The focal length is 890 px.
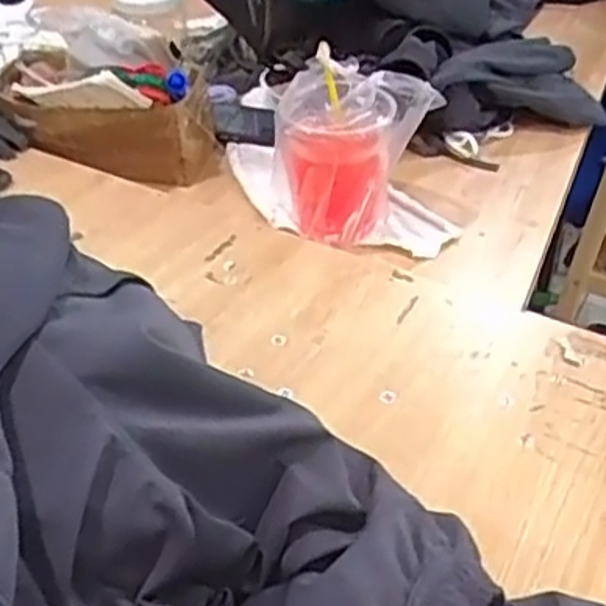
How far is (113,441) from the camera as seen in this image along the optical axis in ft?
1.418

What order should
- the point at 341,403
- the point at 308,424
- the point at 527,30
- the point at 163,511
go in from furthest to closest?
1. the point at 527,30
2. the point at 341,403
3. the point at 308,424
4. the point at 163,511

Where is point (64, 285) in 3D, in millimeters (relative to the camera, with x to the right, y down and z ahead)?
(-130, -10, 486)

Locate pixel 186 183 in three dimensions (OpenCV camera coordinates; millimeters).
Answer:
(-128, -132, 975)

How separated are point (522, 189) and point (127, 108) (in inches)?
17.34

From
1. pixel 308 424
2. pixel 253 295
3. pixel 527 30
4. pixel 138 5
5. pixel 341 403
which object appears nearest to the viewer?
pixel 308 424

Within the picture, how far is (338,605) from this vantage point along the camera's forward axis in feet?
1.399

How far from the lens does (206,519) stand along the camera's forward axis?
456mm

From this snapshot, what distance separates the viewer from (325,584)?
440 millimetres

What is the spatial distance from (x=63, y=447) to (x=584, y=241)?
4.558 feet

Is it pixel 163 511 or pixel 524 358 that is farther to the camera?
pixel 524 358

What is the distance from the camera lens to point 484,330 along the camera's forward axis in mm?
733

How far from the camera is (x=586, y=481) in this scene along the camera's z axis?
1.984 feet

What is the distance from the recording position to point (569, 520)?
0.585 meters

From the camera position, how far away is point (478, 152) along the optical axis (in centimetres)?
102.0

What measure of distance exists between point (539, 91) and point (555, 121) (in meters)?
0.041

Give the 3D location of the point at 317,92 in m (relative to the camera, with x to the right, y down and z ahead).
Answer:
(0.014, -0.199, 0.832)

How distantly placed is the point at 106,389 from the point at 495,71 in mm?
765

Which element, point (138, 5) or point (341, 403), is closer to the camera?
point (341, 403)

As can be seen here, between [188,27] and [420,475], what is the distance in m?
0.823

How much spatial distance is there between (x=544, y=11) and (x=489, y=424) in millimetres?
836

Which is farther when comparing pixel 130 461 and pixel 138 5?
pixel 138 5

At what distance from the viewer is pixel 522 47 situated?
1116 millimetres
